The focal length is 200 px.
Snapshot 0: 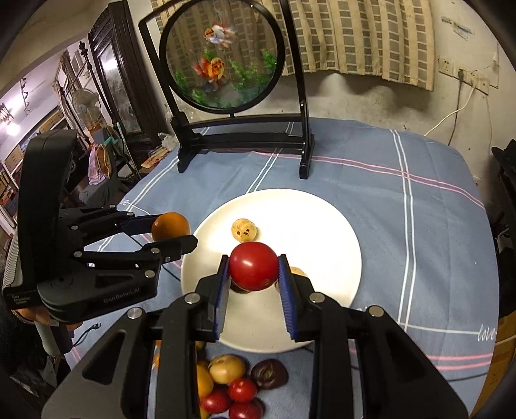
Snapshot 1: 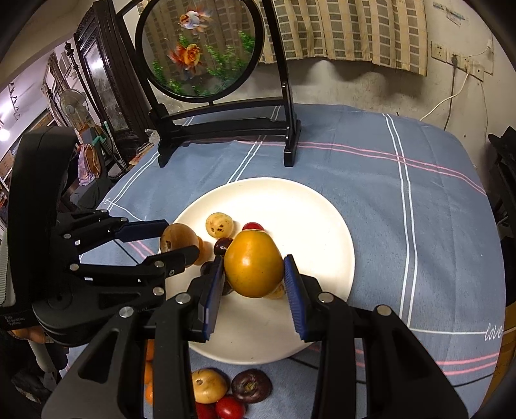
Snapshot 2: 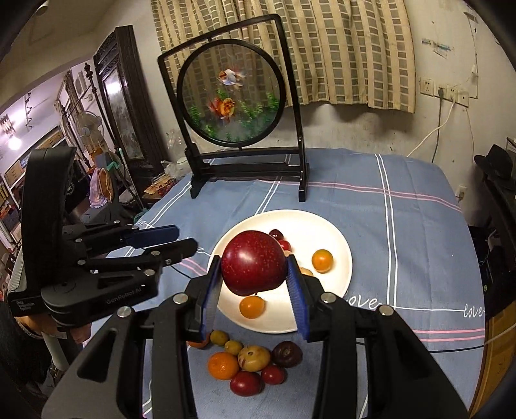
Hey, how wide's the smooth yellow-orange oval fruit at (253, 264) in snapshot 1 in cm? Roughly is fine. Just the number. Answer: 3
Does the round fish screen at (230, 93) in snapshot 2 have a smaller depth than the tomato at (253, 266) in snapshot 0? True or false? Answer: false
